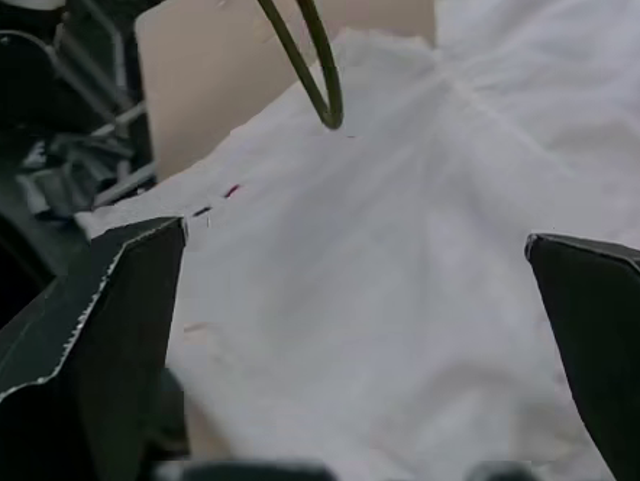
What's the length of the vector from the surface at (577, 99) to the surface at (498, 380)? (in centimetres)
16.1 centimetres
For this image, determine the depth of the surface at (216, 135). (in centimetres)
44.2 centimetres
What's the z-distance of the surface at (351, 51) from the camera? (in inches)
16.6 inches
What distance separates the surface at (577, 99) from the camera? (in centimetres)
29.5 centimetres
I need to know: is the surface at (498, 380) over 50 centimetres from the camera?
No
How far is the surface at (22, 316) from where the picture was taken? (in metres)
0.063 metres
